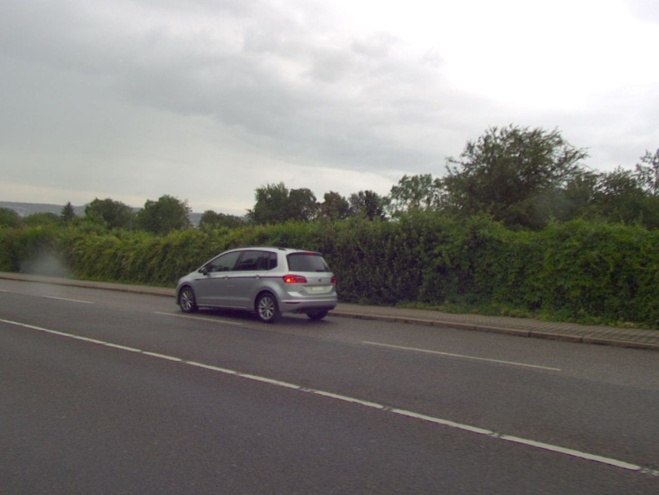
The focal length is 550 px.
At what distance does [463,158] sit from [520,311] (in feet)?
22.6

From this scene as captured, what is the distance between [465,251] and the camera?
559 inches

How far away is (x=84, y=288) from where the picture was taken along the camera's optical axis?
71.9ft

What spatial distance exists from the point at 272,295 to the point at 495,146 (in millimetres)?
9904

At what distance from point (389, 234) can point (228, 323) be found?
584 cm

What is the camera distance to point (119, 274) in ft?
78.8

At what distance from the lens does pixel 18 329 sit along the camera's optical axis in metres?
9.82

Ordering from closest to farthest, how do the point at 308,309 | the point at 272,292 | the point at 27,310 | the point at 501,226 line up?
the point at 308,309 < the point at 272,292 < the point at 27,310 < the point at 501,226

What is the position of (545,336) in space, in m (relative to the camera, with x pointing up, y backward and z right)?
(-1.59, -10.47, 4.01)

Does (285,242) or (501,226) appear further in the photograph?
(285,242)

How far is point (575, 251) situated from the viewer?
40.3 feet

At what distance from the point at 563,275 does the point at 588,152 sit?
5.57 m

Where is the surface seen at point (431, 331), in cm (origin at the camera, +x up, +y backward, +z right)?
(-163, -1119, 203)

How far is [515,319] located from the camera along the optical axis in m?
12.5

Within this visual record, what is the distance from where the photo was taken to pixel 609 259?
467 inches

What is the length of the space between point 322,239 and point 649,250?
8.72 meters

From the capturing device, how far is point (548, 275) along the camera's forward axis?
41.5 feet

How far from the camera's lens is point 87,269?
2592cm

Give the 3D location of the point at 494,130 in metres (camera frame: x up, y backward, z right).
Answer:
(3.91, -19.18, 5.67)

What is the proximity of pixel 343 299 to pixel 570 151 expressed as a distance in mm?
9050

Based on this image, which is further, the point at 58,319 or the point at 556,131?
the point at 556,131

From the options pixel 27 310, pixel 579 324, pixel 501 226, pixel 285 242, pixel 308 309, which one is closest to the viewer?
pixel 308 309

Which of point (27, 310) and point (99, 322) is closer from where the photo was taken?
point (99, 322)
